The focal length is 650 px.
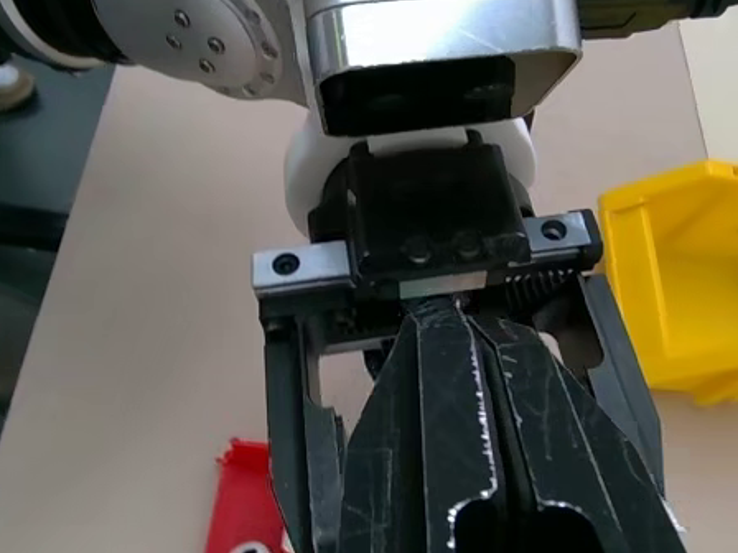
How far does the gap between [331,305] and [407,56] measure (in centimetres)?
6.0

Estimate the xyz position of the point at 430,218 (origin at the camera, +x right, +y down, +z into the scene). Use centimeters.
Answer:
(1.2, -1.1, 12.6)

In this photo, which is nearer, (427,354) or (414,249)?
(427,354)

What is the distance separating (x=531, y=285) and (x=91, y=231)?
0.262m

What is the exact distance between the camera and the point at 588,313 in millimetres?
132

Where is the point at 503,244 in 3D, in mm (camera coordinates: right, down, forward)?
(26, -6, 124)

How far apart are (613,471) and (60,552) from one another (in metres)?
0.269

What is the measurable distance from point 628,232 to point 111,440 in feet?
0.883

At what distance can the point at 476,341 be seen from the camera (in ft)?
0.259

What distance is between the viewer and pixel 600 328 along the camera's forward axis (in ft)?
0.426

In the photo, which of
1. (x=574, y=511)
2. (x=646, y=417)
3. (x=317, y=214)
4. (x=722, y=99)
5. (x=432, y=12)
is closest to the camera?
(x=574, y=511)

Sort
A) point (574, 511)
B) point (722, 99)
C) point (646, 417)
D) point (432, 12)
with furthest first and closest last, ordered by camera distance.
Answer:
1. point (722, 99)
2. point (646, 417)
3. point (432, 12)
4. point (574, 511)

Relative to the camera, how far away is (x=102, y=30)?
8.97 inches

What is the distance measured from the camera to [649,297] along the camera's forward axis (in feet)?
1.025

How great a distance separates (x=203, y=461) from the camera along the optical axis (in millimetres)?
291

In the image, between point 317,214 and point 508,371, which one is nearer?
point 508,371

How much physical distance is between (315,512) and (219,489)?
7.29 inches

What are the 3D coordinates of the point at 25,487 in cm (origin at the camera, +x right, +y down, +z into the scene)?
(-14.1, 8.8, 27.7)

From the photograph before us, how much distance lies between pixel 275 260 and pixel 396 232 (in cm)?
2.6

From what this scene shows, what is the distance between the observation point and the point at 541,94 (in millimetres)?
103

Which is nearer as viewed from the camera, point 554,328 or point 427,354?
point 427,354

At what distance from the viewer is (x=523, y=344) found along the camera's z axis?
7.9 centimetres

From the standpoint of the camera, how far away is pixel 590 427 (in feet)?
0.220
